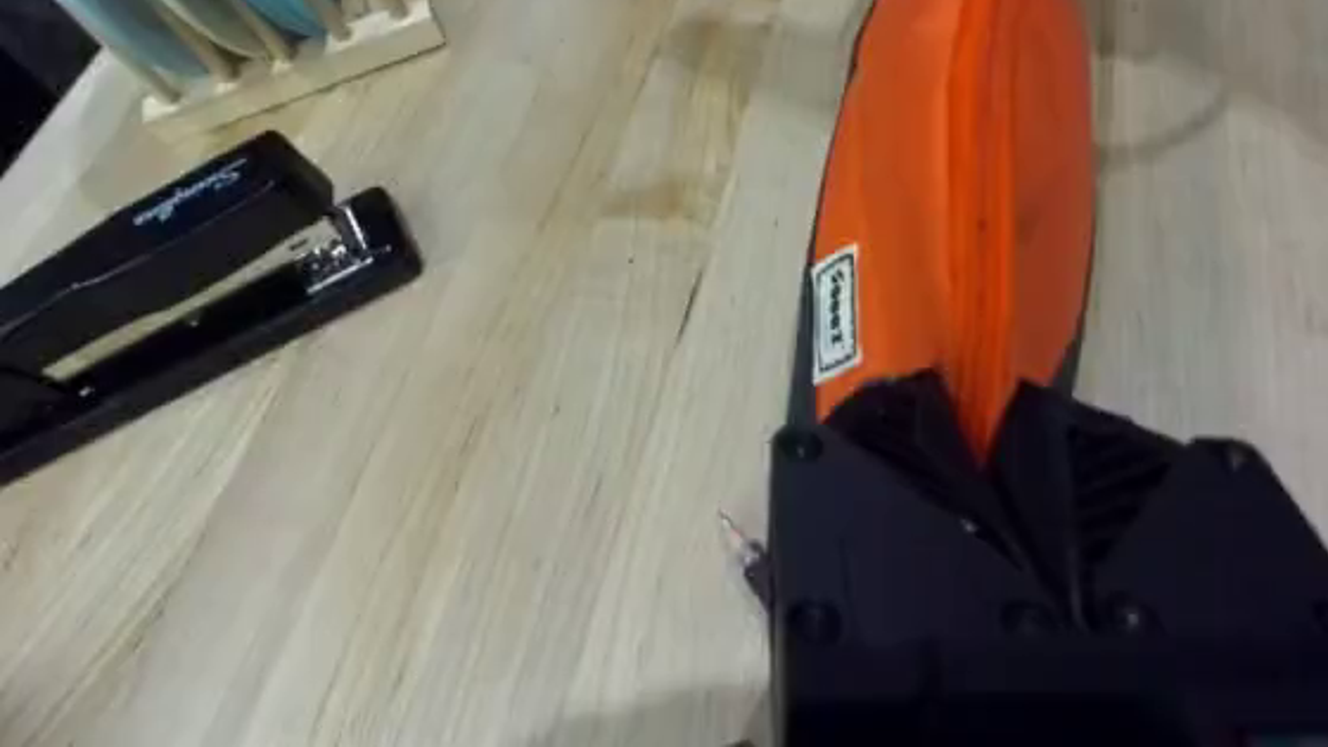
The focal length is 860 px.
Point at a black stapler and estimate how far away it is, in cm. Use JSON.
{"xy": [207, 233], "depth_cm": 27.0}
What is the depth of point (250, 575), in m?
0.274
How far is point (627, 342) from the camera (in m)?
0.298
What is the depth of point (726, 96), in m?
0.348
